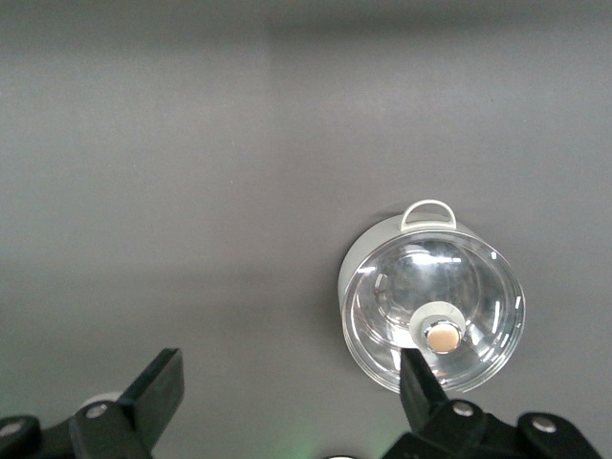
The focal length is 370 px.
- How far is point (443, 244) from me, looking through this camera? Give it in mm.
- 543 mm from the camera.
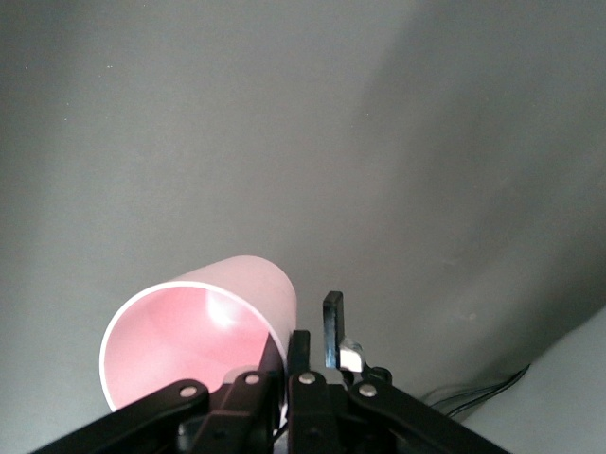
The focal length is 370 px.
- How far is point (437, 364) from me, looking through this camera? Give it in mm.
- 775 mm from the camera.
